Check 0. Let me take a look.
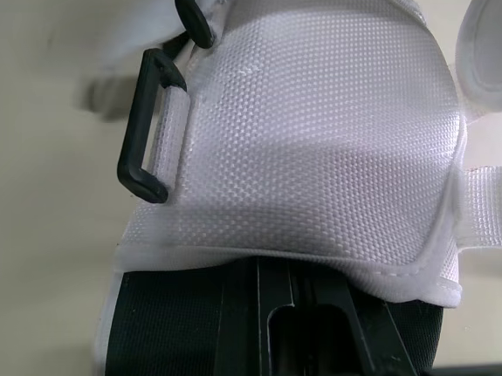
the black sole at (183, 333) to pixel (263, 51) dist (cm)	7.6
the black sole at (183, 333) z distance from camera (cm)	8.9
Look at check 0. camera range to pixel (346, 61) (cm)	9.0
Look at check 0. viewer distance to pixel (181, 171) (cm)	7.9
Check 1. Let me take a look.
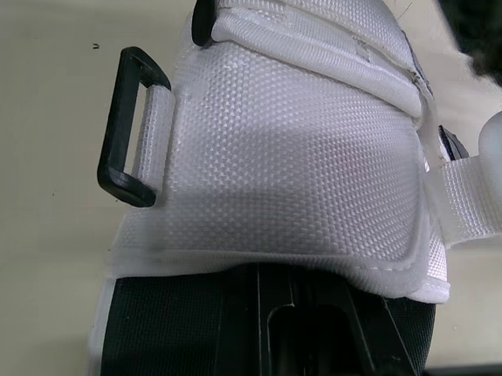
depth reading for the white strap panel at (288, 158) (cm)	7.1
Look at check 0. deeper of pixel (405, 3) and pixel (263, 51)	pixel (405, 3)
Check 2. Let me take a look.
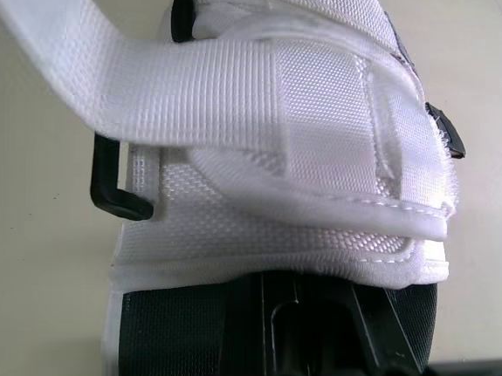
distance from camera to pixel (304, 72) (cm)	7.1
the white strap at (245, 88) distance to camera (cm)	6.6
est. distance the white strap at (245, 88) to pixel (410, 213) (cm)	4.1
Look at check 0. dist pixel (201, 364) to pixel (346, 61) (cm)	8.8
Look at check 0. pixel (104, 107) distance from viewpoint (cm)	17.3
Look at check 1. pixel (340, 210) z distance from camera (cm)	6.9
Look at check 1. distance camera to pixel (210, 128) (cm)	7.5
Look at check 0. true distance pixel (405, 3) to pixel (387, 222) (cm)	7.6
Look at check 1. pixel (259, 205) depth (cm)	6.8
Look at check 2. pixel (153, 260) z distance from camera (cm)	7.6
